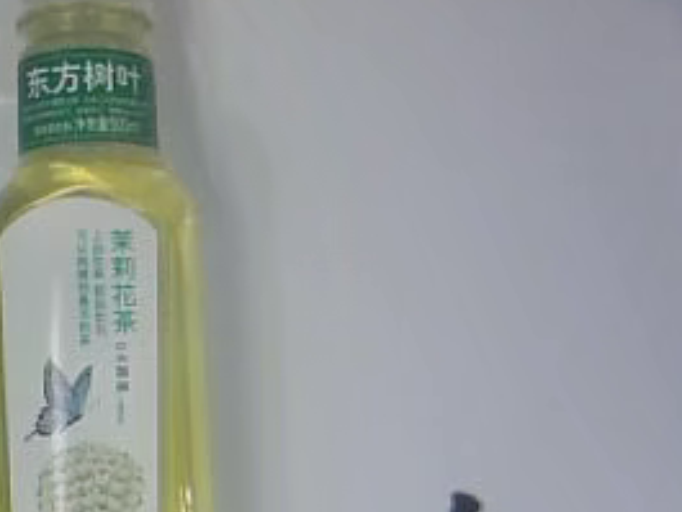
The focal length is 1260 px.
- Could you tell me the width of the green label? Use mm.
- 27 mm
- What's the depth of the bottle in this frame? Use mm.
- 338 mm
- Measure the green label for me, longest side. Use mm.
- 39 mm
